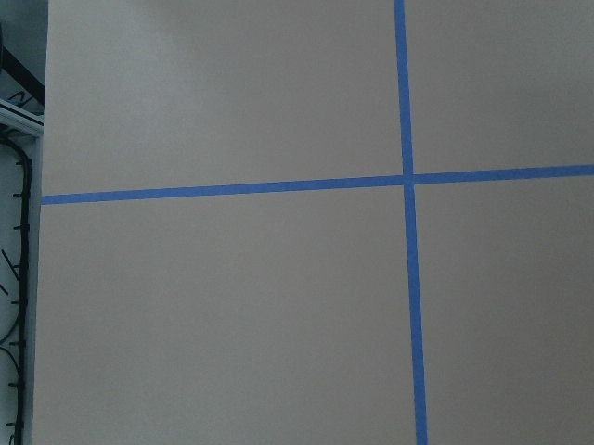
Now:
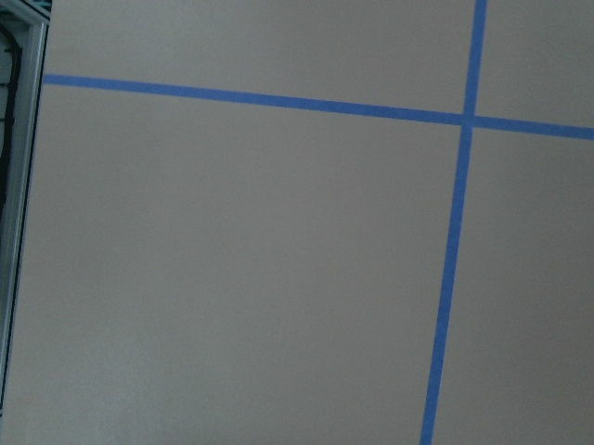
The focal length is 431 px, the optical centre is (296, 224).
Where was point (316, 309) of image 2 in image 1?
[272, 414]
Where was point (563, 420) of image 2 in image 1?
out of view
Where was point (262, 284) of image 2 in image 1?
[217, 403]
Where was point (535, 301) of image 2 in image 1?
[467, 349]
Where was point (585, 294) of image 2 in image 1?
[509, 329]
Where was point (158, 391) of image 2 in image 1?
out of view
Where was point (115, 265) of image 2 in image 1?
[85, 423]
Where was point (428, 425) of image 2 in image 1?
out of view
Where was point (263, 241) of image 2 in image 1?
[207, 363]
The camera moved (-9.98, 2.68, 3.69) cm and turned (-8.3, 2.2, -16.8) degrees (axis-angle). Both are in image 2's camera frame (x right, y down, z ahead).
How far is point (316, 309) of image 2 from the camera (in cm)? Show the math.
Match in image 1: (272, 414)
Lens distortion: small
Without the rotation = (272, 414) rotated by (8.3, -2.2, 16.8) degrees = (214, 329)
Parallax in x = 214 - 316 = -102 px
Pixels from centre = 214 - 296 = -82 px
Depth = (focal length · move right - pixels from centre · move ahead) / parallax = (431 · (-9.98) - (-82) · 3.69) / (-102) = (-4301.38 - (-302.58)) / (-102) = -3998.8 / (-102) = 39.2 cm
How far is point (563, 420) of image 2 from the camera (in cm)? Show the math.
Match in image 1: out of view, so can't triangulate
Depth ≈ 37.7 cm
